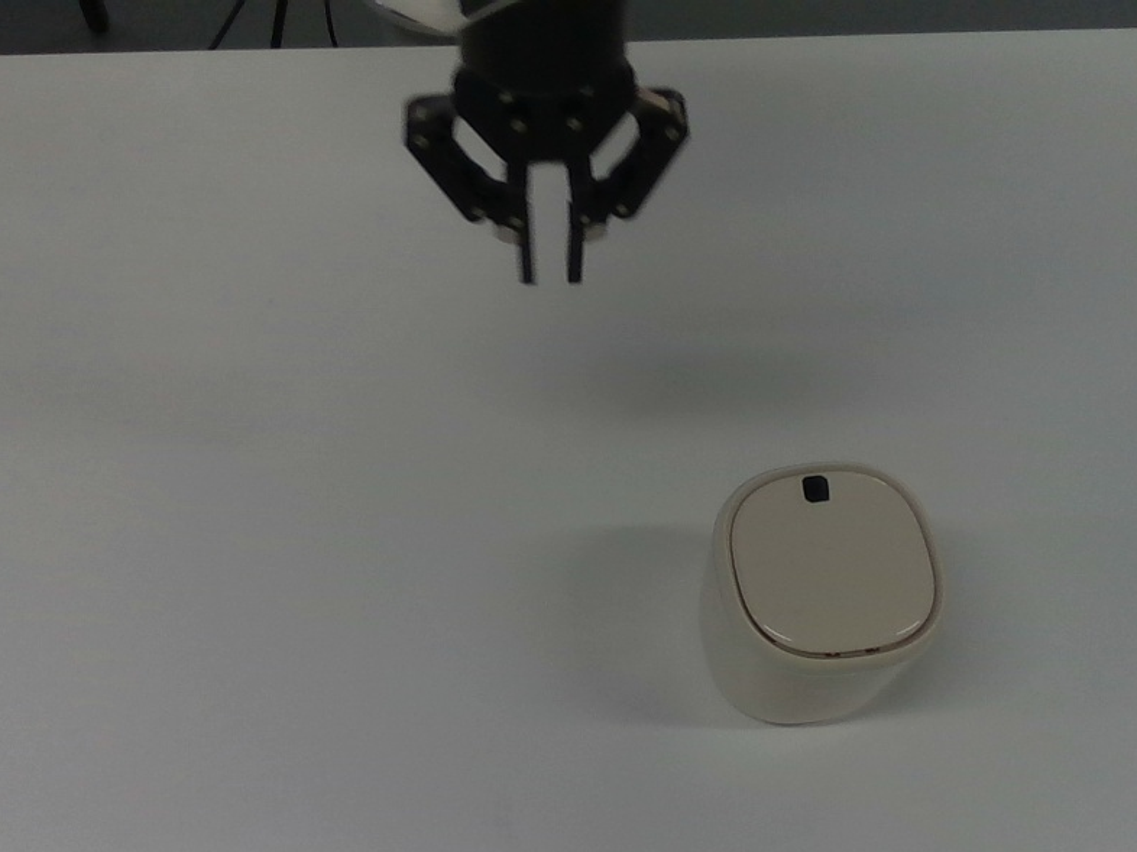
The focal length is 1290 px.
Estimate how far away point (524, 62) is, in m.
0.537
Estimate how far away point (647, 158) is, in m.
0.605
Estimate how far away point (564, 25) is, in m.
0.523
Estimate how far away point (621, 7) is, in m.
0.539
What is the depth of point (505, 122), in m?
0.584
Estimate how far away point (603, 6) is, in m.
0.526
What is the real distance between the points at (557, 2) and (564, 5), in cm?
0.3
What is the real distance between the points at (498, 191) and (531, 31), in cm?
11.7
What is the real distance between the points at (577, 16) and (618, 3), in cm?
2.2
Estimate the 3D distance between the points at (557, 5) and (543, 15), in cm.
0.7
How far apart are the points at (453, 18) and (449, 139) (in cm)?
12.6
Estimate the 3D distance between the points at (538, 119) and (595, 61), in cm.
5.2
